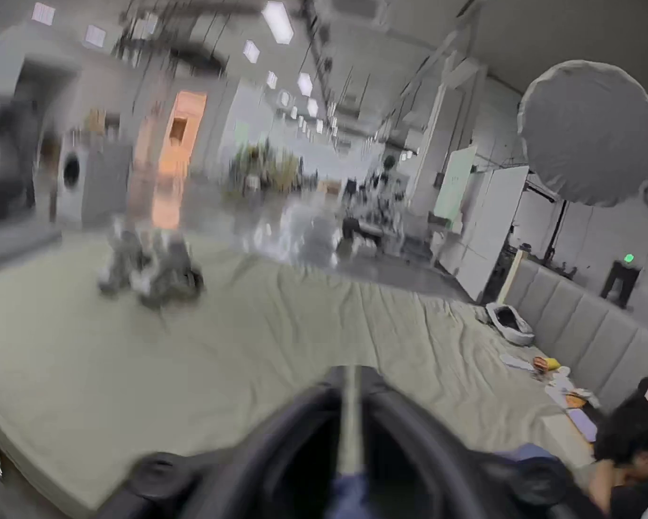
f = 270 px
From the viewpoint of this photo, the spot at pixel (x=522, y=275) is 1.2 metres away.
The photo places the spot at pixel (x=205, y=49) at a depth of 4.6 metres.
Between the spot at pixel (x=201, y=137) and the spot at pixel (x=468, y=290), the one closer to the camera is the spot at pixel (x=468, y=290).
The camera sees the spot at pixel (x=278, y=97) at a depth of 6.7 metres.
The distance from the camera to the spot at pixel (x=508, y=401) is 0.6 metres.
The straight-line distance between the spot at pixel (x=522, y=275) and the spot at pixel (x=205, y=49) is 7.1 metres.
